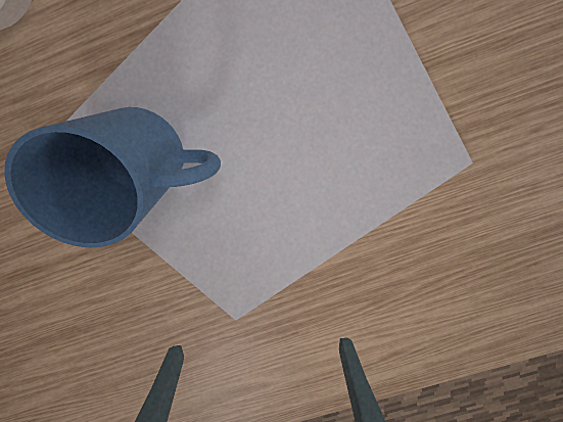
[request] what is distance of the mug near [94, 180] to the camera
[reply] about 22.8 cm
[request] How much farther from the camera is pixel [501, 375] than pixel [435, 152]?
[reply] about 108.8 cm
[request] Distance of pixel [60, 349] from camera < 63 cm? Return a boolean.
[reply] true
